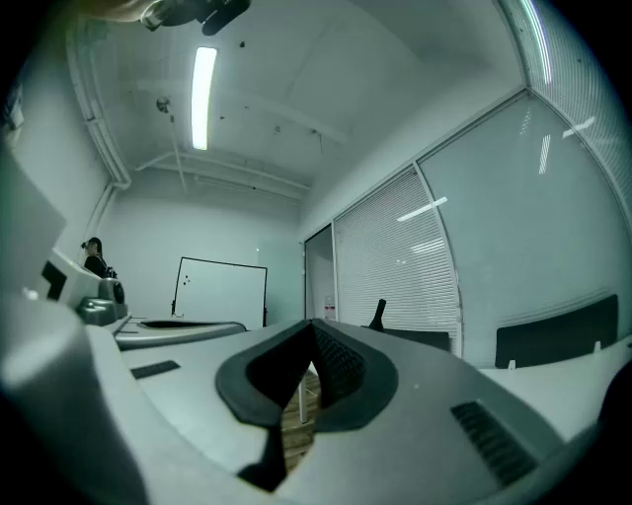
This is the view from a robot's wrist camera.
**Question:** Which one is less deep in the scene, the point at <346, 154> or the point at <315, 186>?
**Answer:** point at <346, 154>

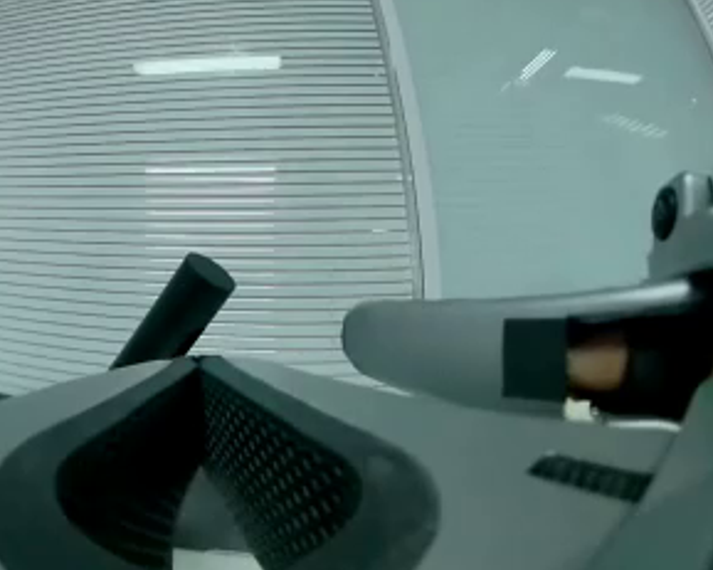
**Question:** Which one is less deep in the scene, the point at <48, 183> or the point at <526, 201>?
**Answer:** point at <48, 183>

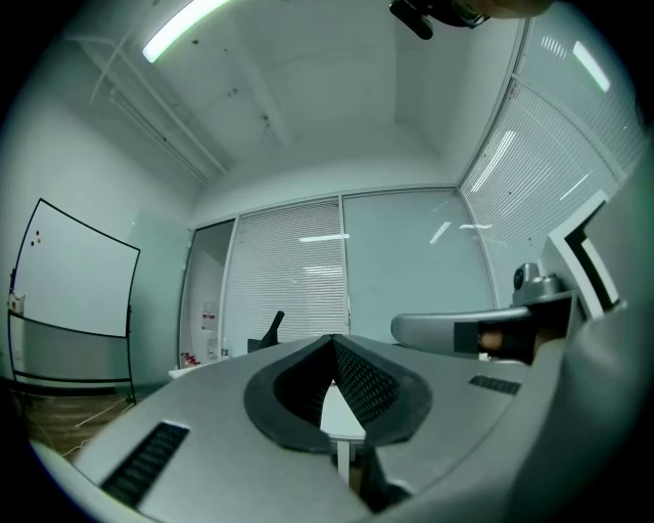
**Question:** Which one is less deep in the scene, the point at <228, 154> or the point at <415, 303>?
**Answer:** point at <415, 303>

